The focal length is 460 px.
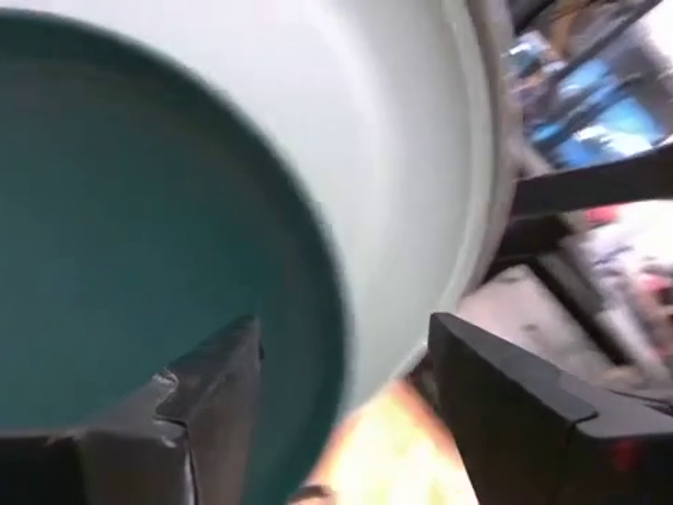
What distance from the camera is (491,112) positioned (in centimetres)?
16.2

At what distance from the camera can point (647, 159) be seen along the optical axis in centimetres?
38.0

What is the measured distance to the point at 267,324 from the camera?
14.9 cm

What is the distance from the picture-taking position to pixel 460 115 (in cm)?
16.5

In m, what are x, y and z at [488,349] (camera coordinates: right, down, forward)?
(0.028, 0.018, 0.085)

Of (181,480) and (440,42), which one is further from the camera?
(440,42)

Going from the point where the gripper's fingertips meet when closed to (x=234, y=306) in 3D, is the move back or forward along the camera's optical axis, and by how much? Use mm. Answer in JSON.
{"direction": "forward", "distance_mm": 41}

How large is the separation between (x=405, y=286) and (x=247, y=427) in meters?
0.111

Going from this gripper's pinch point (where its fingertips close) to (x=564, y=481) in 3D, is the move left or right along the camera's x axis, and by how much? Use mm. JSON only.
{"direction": "right", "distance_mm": 28}

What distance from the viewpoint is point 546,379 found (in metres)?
0.073

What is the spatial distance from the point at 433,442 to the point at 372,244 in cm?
37.2

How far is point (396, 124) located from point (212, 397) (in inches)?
5.22

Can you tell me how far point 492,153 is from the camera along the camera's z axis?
0.546 ft

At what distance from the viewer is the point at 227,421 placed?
7.5 centimetres

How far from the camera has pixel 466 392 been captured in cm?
8.8

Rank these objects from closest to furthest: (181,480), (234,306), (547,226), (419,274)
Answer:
(181,480)
(234,306)
(419,274)
(547,226)

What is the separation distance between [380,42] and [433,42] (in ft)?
0.061

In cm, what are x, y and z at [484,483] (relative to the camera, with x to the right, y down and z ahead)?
(2.6, 4.1, 8.3)

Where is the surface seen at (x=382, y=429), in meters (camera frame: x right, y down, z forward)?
(0.042, 0.167, 0.431)

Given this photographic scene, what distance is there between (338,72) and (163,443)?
14.7 centimetres

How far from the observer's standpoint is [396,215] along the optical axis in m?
0.183

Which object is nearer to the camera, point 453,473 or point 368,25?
point 368,25

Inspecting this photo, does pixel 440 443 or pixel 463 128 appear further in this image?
pixel 440 443

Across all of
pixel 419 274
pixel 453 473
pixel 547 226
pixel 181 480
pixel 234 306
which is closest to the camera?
pixel 181 480

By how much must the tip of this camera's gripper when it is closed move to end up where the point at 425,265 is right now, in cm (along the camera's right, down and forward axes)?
(3.3, -1.5, 7.5)

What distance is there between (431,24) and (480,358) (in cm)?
12.1

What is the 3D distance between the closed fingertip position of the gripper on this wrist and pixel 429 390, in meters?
0.469
